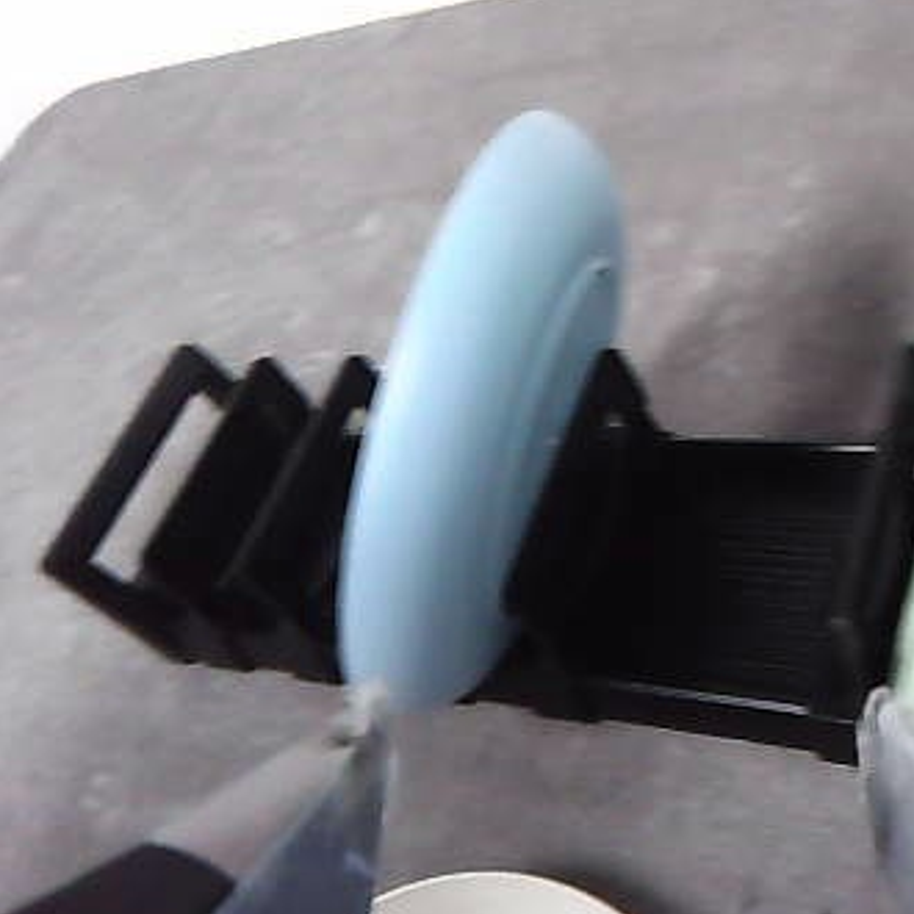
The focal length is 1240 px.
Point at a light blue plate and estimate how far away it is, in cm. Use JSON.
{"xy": [508, 319], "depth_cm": 32.4}
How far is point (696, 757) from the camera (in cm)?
42.1
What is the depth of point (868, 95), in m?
0.589
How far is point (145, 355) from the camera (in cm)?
72.1
